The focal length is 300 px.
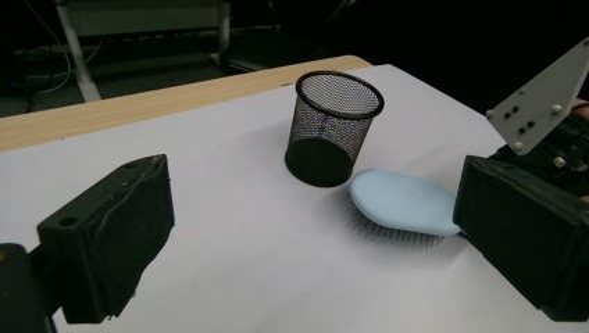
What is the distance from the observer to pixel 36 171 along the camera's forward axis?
0.291 meters

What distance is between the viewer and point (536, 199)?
6.9cm

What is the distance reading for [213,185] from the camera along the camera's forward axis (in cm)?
31.6

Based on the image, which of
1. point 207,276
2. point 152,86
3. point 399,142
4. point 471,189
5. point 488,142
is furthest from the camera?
point 152,86

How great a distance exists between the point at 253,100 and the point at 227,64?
0.652 m

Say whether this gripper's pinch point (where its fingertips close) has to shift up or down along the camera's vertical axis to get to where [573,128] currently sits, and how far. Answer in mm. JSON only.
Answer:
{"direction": "up", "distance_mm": 30}

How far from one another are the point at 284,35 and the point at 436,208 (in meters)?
1.120

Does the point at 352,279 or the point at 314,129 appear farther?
the point at 314,129

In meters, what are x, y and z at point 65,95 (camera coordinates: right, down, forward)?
(-1.063, -0.334, 1.391)

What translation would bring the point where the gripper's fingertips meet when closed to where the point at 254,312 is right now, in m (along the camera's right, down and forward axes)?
(-0.040, 0.110, 0.118)

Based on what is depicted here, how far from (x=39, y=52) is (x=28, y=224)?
183.6 cm

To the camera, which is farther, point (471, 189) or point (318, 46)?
point (318, 46)

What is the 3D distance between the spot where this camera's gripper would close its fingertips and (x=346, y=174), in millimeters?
236

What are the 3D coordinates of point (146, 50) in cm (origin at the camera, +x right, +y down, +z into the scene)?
(-90.8, -71.4, 184.0)

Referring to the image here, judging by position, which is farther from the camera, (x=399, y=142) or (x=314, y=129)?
(x=399, y=142)

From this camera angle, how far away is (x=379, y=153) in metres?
0.405

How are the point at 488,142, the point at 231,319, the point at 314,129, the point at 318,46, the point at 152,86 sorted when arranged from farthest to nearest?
the point at 152,86, the point at 318,46, the point at 488,142, the point at 314,129, the point at 231,319

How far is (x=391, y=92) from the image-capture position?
1.789ft

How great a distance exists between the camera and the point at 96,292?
63 millimetres

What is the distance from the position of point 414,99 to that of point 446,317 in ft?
1.289

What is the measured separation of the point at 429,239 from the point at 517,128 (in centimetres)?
13.5

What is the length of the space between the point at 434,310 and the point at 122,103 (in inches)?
17.77

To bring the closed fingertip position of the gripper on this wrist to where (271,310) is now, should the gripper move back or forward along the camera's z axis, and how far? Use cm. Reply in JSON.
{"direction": "forward", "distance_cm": 12.1}

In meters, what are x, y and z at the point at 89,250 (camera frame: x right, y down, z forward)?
(-0.041, 0.017, 0.060)

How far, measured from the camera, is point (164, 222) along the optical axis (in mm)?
89

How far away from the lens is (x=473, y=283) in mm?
280

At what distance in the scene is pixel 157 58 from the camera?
5.864 ft
